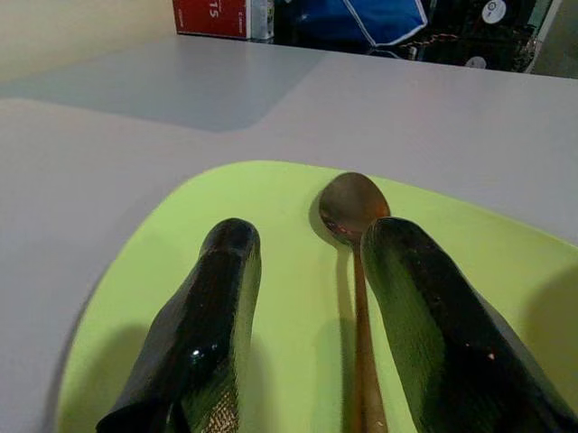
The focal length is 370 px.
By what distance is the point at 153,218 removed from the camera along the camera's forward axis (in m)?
0.176

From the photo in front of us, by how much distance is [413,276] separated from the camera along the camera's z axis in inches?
2.89

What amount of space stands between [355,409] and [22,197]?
0.708 ft

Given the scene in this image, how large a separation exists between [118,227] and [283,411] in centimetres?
13.0

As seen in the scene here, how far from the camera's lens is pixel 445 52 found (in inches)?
32.44

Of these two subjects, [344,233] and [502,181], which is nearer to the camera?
[344,233]

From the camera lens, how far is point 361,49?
70.1 centimetres

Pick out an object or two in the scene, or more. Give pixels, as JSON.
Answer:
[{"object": "spoon", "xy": [355, 235]}]

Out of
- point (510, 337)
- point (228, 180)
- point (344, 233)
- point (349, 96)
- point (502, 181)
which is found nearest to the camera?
point (510, 337)

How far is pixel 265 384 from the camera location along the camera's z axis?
0.388ft

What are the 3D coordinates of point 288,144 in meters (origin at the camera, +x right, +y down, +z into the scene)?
(-0.001, -0.053, 0.285)

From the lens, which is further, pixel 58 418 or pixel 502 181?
pixel 502 181

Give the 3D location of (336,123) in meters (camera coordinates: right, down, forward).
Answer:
(0.042, -0.081, 0.328)

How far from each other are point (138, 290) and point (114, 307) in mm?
11

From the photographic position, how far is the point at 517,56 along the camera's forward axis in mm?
824

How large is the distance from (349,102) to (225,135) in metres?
0.151

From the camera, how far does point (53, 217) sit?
0.198 meters

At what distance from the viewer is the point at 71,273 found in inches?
6.41
